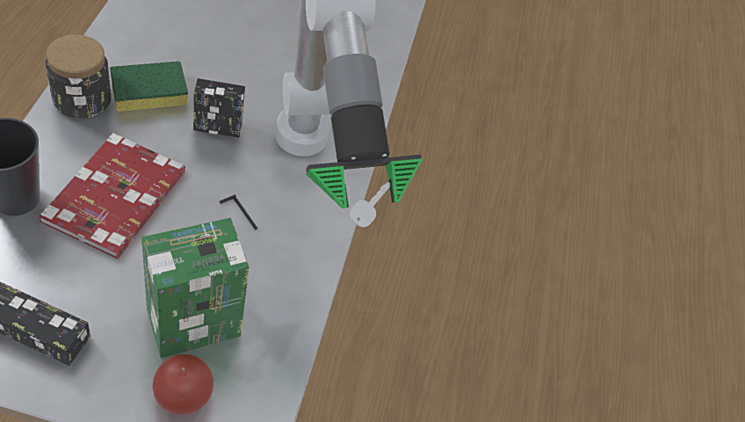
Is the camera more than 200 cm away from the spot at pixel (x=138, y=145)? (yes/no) no
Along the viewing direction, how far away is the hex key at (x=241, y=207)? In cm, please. around 114.2 cm
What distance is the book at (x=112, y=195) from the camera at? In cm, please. around 110.4 cm
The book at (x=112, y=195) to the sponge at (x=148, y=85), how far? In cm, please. around 19.9 cm
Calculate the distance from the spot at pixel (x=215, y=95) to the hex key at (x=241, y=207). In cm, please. around 16.5 cm
